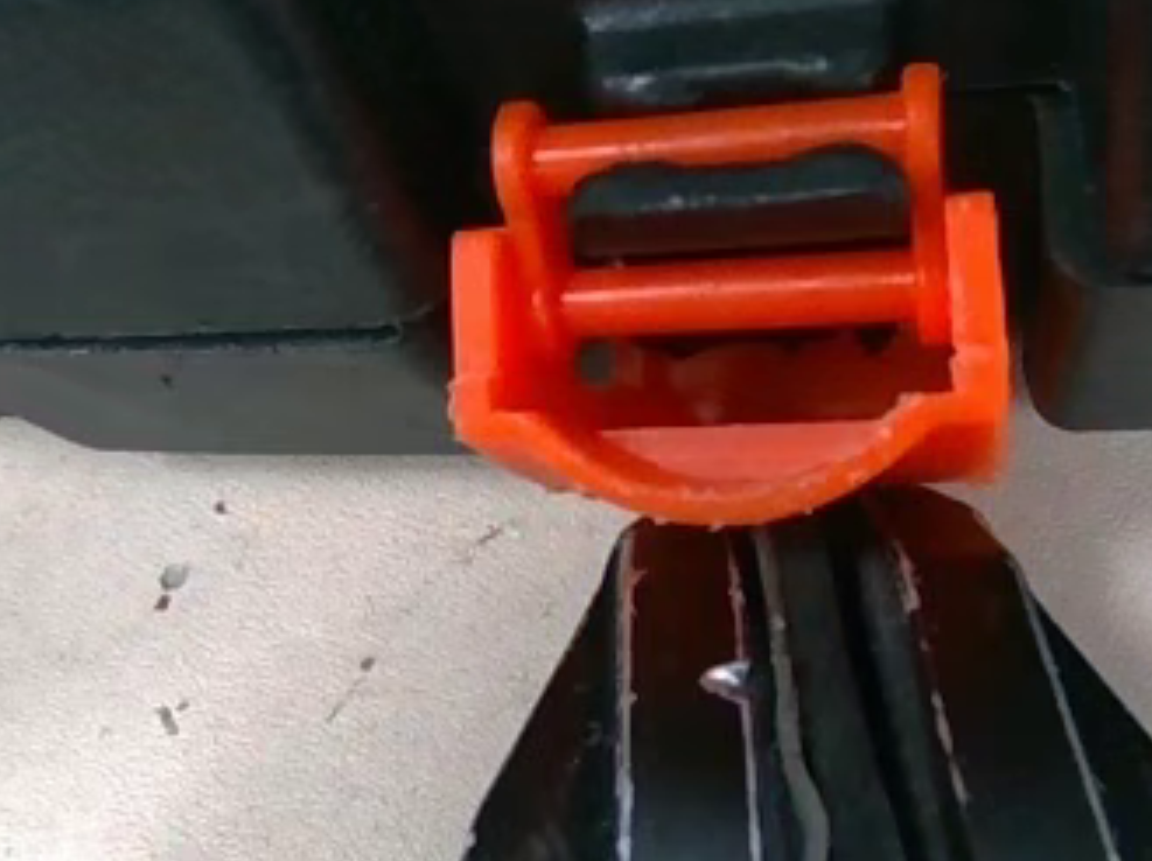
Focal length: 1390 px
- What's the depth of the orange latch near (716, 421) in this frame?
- About 0.077m.
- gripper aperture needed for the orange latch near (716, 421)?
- About 0.026m.
